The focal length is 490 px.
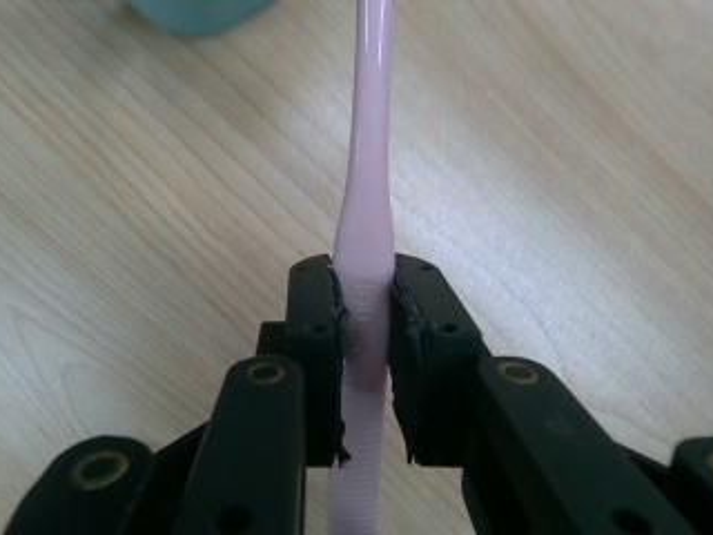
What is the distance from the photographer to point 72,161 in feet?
0.59

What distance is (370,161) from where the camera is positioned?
0.09 meters

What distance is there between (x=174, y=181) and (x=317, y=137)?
57mm

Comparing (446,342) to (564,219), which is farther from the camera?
(564,219)

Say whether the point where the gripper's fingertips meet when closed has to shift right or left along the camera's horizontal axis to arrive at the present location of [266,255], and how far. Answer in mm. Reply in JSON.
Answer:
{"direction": "left", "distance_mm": 34}

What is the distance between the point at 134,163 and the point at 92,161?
0.055 ft

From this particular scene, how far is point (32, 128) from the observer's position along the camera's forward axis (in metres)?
0.18

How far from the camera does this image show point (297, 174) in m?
0.18

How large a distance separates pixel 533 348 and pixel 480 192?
0.06 m

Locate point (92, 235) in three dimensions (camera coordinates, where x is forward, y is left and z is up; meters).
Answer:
(0.179, 0.102, 0.012)

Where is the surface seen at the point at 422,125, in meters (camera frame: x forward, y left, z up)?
(0.185, -0.024, 0.054)

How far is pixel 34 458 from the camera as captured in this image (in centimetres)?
17.5

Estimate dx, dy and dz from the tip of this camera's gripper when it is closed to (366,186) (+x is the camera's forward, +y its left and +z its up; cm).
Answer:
(-2.7, -0.2, 2.1)

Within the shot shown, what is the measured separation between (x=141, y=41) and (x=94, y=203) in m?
0.07

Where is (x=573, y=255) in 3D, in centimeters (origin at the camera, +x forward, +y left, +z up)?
(18.6, -8.0, 0.5)

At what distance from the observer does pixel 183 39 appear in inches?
7.21

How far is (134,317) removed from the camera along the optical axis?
179 mm

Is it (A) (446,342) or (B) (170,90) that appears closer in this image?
(A) (446,342)

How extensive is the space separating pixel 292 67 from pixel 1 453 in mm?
186

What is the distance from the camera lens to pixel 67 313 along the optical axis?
177 mm

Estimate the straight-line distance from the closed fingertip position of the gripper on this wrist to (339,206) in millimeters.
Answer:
77

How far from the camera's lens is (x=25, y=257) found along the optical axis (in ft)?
0.58

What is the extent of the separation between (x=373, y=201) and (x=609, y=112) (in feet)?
0.48

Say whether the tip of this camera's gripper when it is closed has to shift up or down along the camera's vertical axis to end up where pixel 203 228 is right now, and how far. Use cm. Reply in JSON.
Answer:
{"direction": "up", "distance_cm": 2.1}

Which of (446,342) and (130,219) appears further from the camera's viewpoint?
(130,219)
